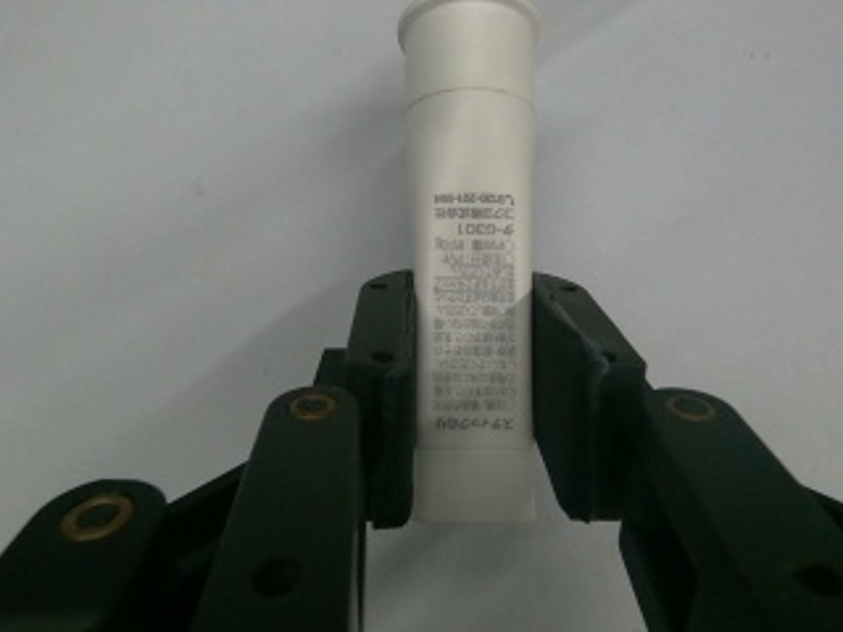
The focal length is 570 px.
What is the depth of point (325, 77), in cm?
13.5
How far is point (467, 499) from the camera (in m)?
0.094
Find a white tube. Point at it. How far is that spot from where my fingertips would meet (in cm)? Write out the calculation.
Where the fingertips would meet: at (480, 326), depth ~ 11.2 cm
White tube: at (464, 38), depth ~ 9.7 cm
Forward = object depth - fingertip depth = 9.7 - 11.2 = -1.5 cm
Right of the fingertips ~ -0.4 cm
Down from the fingertips ~ -4.9 cm
Total distance = sqrt(forward**2 + right**2 + down**2) = sqrt((-1.5)**2 + (-0.4)**2 + (-4.9)**2) = 5.1 cm
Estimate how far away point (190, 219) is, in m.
0.126
